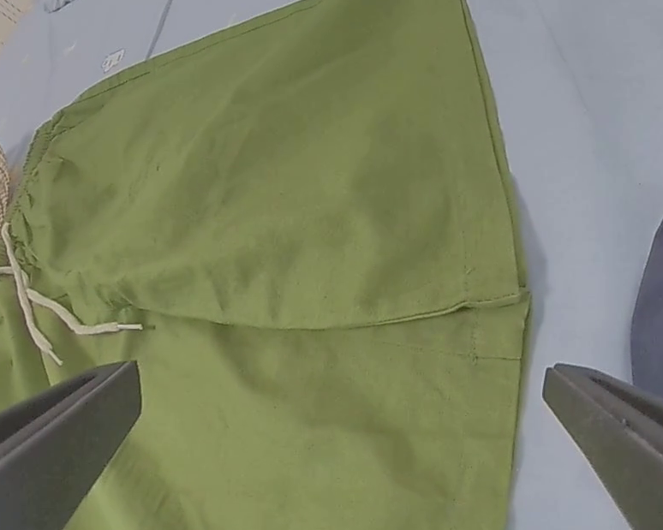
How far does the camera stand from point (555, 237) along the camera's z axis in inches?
7.08

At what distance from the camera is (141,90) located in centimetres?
38.0

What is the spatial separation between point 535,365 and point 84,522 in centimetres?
29.6

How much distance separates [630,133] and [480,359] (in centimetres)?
12.0

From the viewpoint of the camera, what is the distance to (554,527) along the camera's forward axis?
0.501 feet

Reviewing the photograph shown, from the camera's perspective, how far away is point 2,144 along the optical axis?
626 millimetres

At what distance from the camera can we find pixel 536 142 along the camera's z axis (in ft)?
0.64

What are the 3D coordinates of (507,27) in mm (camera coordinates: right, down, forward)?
(101, -130, 215)

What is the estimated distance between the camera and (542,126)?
19.3 cm

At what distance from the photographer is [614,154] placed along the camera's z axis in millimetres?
173

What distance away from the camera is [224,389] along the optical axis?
24.2 cm

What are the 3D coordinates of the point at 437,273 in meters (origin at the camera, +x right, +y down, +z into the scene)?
(0.045, 0.004, 0.188)

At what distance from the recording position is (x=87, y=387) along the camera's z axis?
8.1cm

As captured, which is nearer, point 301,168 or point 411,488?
point 411,488

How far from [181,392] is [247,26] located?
0.29 metres

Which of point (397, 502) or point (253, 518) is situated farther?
point (253, 518)

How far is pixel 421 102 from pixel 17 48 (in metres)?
1.12

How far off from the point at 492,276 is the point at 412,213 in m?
0.05

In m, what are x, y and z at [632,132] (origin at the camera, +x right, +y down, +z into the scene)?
(0.137, -0.053, 0.170)

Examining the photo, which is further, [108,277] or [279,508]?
[108,277]

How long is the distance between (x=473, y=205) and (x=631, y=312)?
0.263ft

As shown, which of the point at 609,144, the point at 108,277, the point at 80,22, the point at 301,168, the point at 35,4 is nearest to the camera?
the point at 609,144

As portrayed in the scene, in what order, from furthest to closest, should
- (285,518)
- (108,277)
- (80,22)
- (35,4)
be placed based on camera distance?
(35,4)
(80,22)
(108,277)
(285,518)
